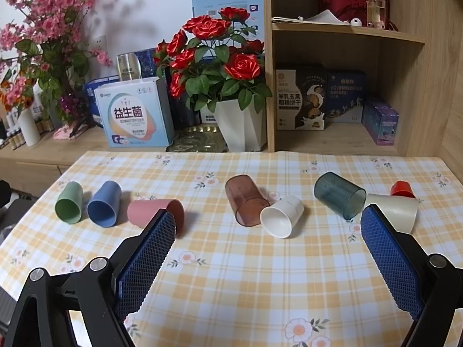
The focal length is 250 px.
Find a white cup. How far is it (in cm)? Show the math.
Pixel: (280, 219)
Opposite edges: (269, 233), (291, 196)
Size in pixels = √((291 - 269)² + (233 - 196)²) = 43 px
Actual size ≈ 8.2 cm
Distance from the camera = focal length · actual size / size in pixels = 250 · 8.2 / 43 = 47.7 cm
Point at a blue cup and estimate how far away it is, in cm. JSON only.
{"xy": [103, 209], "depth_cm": 46.9}
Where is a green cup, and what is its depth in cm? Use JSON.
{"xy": [69, 204], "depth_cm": 46.3}
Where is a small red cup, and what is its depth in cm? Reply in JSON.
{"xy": [401, 188], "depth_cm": 46.9}
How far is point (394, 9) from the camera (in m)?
0.655
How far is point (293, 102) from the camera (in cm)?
84.0
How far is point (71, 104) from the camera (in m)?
0.917
